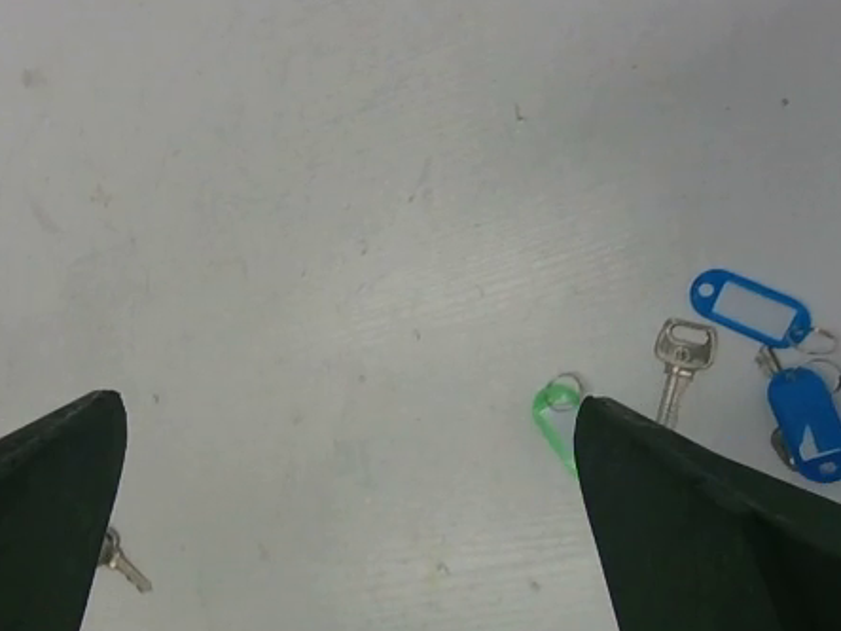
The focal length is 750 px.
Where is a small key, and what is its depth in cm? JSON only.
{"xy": [684, 347], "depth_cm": 32.6}
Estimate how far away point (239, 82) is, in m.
0.414
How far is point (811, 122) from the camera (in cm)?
30.6
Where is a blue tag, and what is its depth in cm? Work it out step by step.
Location: (811, 429)
Opposite edges: (788, 370), (833, 483)
Span in pixels = √((833 - 788)² + (483 - 370)²) = 122 px
True span ≈ 4.8 cm
Distance from the camera = focal length · true span / span in pixels = 750 · 4.8 / 122 = 29.5 cm
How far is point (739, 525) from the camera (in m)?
0.086
